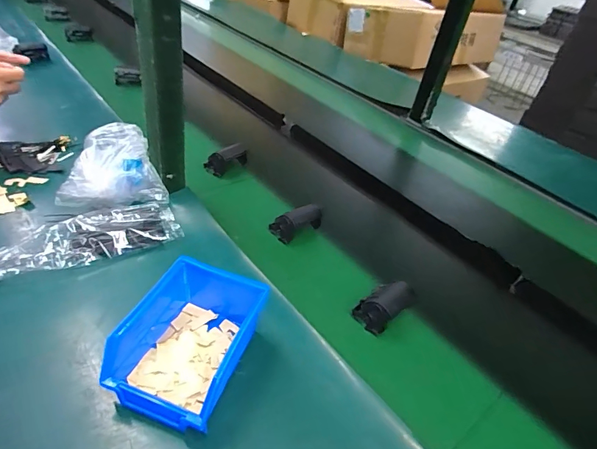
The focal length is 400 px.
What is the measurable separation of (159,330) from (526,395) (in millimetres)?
503

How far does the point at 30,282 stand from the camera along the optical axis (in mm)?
472

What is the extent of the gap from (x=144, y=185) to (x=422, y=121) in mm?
723

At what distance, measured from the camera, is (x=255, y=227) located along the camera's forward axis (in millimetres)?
610

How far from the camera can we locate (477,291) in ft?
2.049

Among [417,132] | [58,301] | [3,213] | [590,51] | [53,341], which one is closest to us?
[53,341]

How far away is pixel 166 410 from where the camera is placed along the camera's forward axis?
1.133ft

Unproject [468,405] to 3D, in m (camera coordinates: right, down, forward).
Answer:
(0.184, 0.197, 0.429)

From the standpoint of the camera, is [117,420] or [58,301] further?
[58,301]

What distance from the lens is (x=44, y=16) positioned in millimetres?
1296

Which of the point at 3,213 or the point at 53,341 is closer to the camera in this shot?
the point at 53,341

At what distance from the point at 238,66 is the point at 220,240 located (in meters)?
0.892

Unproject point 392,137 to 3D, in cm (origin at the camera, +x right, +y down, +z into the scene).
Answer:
(23.7, -22.0, 100.3)

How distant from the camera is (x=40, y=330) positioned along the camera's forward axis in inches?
16.89

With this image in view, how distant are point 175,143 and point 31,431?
0.379 meters

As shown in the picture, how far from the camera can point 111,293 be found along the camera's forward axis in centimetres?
48.4

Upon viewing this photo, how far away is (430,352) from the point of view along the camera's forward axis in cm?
46.9

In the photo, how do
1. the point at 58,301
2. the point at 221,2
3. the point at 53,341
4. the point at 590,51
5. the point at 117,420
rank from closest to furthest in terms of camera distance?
1. the point at 117,420
2. the point at 53,341
3. the point at 58,301
4. the point at 221,2
5. the point at 590,51

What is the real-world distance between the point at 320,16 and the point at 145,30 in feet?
4.707

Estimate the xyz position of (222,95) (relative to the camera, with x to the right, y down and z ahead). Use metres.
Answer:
(-0.192, -0.327, 1.003)

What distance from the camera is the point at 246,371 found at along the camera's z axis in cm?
42.0

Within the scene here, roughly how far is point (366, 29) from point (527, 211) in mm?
1019
